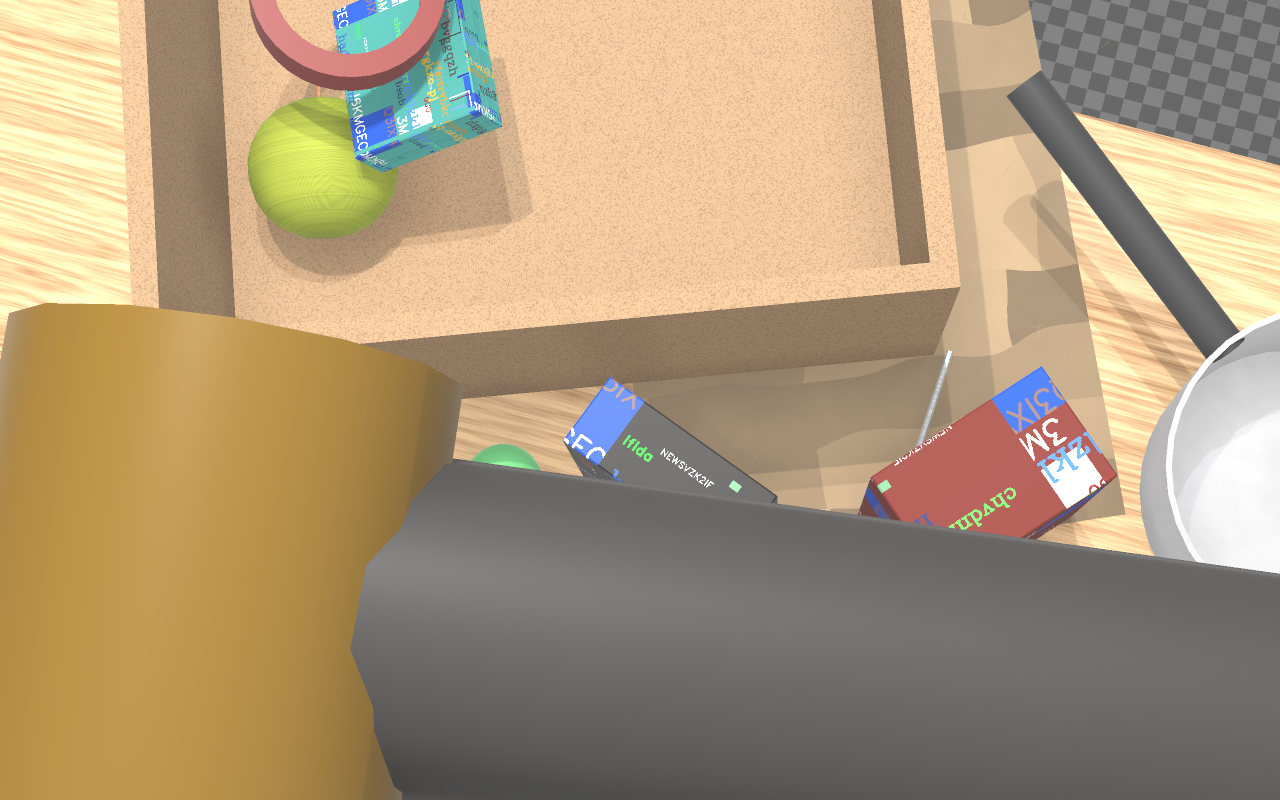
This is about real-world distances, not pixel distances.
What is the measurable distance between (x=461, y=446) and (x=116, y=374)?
0.791 meters

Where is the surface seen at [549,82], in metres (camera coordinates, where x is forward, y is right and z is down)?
(1.270, -0.051, -0.180)

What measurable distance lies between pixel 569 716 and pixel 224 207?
83.4 centimetres

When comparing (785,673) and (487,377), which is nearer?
(785,673)

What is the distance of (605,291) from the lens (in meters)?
1.247

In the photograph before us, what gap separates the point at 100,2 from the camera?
4.255ft

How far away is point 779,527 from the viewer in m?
0.497

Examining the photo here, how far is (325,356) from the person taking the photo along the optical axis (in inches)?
17.97

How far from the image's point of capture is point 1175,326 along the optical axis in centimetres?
123.0

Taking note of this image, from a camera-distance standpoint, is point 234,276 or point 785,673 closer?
point 785,673

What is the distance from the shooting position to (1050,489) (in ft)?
3.458

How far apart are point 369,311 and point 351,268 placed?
0.027 meters

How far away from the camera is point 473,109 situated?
115.0 cm

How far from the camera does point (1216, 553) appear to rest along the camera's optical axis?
1204 mm

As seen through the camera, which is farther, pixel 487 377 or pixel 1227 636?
pixel 487 377

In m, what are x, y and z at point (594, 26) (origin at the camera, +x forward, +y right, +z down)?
(1.274, -0.026, -0.213)

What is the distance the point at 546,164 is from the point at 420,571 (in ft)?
2.675
